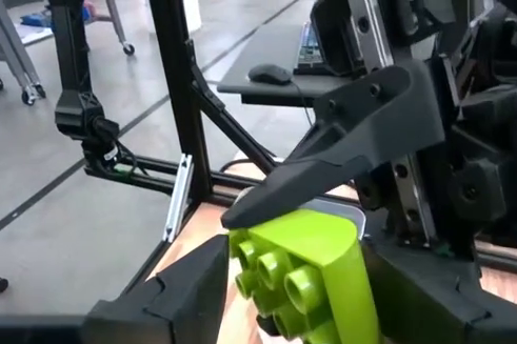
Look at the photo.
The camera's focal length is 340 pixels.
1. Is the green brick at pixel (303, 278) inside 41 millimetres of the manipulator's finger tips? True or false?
true
